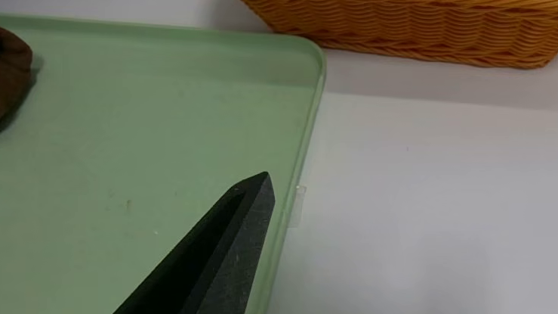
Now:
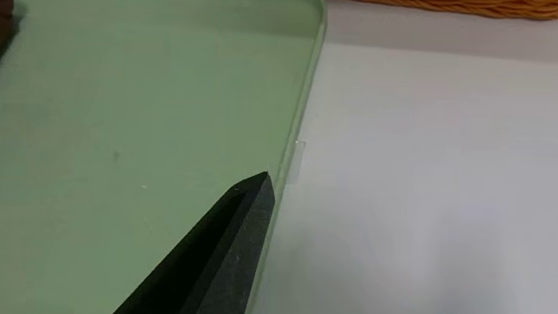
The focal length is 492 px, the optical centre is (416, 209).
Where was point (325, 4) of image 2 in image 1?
[323, 56]
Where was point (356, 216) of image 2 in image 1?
[355, 256]
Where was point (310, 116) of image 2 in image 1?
[311, 161]
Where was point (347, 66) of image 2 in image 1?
[345, 113]
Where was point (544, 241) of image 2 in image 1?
[533, 278]
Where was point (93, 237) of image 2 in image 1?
[105, 280]
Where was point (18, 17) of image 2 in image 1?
[35, 70]
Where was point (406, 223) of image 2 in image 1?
[403, 263]
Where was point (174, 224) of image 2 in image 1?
hidden
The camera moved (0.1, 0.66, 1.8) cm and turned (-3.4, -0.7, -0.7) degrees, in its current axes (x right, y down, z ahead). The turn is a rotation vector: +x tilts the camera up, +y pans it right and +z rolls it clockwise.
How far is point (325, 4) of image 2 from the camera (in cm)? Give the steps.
Same point in image 1: (323, 56)
Lens distortion: small
Corrected for the turn = (323, 56) rotated by (3.4, 0.7, 0.7) degrees = (329, 23)
Parallax in y = 23 - 4 = 19 px
Pixels from centre = 23 - 209 = -186 px
Depth = (focal length * move down - pixels from centre * move ahead) / parallax = (492 * 0.66 - (-186) * 1.8) / 19 = (324.72 - (-334.8)) / 19 = 659.52 / 19 = 34.7 cm
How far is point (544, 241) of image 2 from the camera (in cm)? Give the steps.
Same point in image 1: (533, 278)
Lens distortion: small
Corrected for the turn = (533, 278) rotated by (3.4, 0.7, 0.7) degrees = (538, 250)
Parallax in y = 250 - 241 = 9 px, too small to triangulate
Depth by eye ~ 27.6 cm
